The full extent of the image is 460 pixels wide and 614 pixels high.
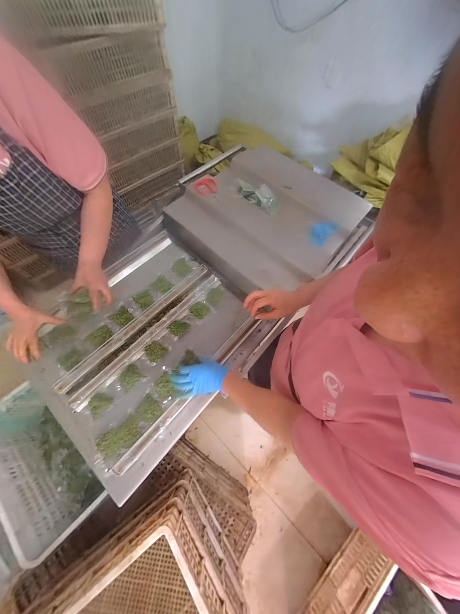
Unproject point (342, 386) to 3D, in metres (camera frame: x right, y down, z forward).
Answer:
(0.140, 0.099, 0.249)

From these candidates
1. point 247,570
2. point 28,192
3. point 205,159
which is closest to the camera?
point 28,192

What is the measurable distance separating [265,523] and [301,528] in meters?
0.23

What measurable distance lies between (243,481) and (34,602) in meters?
0.93

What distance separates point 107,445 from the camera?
0.54 m

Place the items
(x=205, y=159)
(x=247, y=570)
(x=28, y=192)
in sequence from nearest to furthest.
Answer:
(x=28, y=192) < (x=247, y=570) < (x=205, y=159)

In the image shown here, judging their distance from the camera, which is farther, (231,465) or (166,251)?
(231,465)

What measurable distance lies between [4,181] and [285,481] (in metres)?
1.79

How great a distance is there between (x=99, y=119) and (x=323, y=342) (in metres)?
1.70

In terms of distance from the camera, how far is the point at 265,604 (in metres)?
1.04

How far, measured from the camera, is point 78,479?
33.75 inches

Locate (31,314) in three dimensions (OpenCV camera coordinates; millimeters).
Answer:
(-622, 22, 626)

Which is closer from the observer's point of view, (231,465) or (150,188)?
(231,465)

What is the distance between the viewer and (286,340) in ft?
1.86

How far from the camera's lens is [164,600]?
0.57 metres

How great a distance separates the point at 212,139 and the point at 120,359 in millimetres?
2206

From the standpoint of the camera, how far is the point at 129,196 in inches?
62.48

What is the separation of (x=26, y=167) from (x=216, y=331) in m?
0.64

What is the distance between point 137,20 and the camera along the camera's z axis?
95.8cm

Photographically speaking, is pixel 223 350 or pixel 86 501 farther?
pixel 86 501

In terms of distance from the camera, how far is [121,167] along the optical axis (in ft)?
4.68

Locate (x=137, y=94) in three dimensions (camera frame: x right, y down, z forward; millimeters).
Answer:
(-553, -1269, 1195)

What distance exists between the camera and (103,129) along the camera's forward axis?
121.6cm
